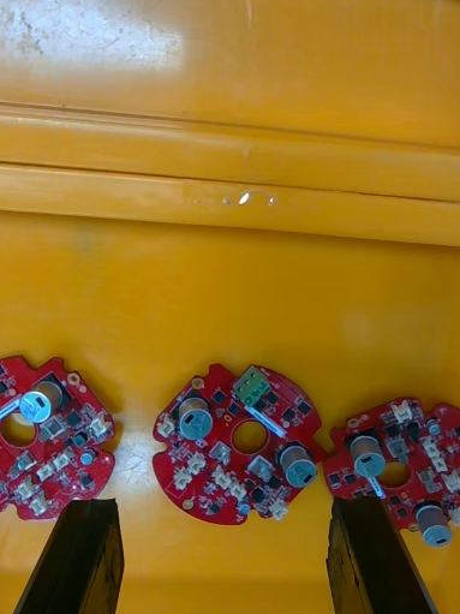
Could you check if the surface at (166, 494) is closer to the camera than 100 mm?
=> No.
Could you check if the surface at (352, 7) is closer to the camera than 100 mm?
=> No.
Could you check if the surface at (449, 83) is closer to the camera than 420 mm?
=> Yes.
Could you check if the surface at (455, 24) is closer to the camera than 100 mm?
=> No.
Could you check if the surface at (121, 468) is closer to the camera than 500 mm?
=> Yes.
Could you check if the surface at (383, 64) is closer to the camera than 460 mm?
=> Yes.
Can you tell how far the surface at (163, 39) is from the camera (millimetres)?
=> 198 mm.
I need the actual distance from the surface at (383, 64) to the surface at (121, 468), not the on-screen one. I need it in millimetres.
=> 244 mm.
